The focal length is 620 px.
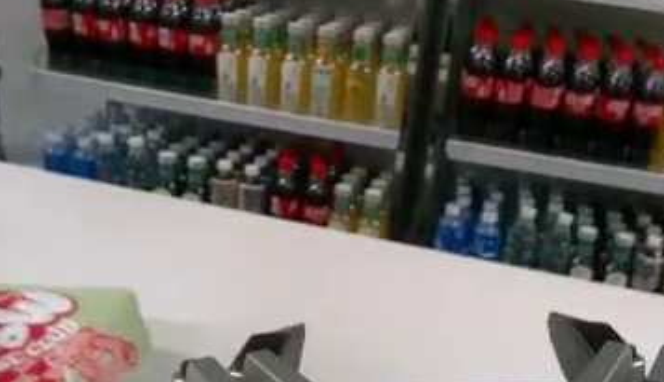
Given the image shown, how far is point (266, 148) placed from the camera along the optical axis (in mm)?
1637

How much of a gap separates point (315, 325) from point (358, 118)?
3.064 ft

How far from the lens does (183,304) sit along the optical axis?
1.663 feet

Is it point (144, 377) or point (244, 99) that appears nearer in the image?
point (144, 377)

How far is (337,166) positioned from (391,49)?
1.078 feet

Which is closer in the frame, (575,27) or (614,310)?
(614,310)

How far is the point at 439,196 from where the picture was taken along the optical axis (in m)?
1.351

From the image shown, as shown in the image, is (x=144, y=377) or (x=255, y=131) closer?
(x=144, y=377)

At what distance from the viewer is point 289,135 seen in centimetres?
164.5

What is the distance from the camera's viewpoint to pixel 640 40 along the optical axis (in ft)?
4.527

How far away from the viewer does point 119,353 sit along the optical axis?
397 millimetres

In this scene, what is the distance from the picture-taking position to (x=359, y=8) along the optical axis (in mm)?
1558

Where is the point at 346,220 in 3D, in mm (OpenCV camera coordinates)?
(39, 69, 1438)

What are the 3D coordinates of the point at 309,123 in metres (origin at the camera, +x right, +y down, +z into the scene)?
(-0.044, -0.146, 1.376)

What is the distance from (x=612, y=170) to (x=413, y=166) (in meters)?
0.414

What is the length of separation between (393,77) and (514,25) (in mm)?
377

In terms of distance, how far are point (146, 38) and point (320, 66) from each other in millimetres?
410

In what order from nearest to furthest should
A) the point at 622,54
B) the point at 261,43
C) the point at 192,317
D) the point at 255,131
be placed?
1. the point at 192,317
2. the point at 622,54
3. the point at 261,43
4. the point at 255,131

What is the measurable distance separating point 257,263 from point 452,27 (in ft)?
2.585

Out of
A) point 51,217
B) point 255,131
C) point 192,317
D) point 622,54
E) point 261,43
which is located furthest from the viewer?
point 255,131

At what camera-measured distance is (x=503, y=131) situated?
1.300m

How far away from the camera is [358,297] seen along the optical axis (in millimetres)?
532

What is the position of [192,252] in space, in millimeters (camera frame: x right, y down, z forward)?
(-126, 57, 588)
